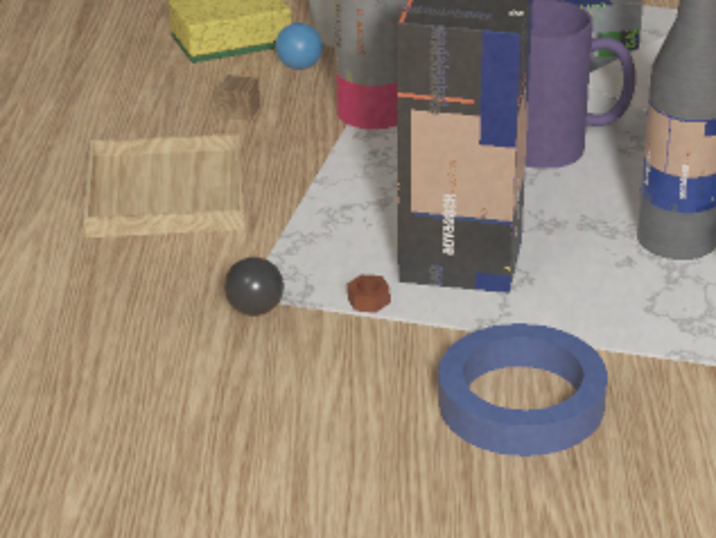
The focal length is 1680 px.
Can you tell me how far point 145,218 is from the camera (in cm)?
123.4

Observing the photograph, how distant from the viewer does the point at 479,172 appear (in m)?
1.12

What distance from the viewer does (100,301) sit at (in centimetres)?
117.1

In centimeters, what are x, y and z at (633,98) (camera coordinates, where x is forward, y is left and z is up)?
(135.0, -22.3, 13.9)

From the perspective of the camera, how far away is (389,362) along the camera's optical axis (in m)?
1.11

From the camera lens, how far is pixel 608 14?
4.638 ft

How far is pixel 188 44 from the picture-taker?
146.3 cm

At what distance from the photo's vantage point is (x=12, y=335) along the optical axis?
44.90 inches

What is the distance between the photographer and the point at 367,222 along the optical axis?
1247 millimetres

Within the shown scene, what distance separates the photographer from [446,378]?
3.448ft
